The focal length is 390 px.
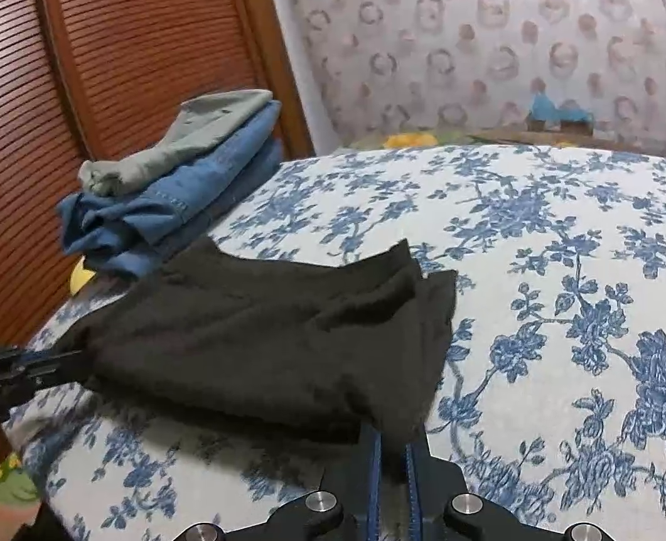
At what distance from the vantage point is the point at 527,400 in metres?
0.137

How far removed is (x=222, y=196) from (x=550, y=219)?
32.7cm

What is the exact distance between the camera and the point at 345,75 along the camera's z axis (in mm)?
2101

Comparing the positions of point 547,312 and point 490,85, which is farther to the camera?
point 490,85

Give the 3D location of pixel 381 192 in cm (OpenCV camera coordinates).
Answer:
(4.3, -7.2, 34.9)

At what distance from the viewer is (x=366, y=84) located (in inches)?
82.06

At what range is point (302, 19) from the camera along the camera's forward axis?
1.977m

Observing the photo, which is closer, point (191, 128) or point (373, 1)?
point (191, 128)

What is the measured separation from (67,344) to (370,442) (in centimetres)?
21.1

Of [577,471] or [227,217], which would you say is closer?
[577,471]

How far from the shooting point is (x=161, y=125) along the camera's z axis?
3.195ft

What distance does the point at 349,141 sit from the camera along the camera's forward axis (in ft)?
7.722

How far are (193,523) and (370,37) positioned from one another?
7.479 feet

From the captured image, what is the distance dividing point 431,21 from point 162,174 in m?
1.925

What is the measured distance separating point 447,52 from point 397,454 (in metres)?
2.125

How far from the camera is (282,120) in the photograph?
55.65 inches

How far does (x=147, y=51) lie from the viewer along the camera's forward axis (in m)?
0.885

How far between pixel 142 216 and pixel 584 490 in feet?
1.255

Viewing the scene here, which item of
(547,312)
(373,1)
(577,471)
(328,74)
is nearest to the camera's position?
(577,471)

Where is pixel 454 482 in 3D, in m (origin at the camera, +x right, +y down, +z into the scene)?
(0.029, 0.051, 0.080)

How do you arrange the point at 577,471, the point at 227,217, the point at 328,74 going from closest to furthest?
the point at 577,471 → the point at 227,217 → the point at 328,74

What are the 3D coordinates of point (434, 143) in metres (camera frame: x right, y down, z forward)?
(0.349, -0.466, 1.311)

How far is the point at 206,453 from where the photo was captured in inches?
6.43
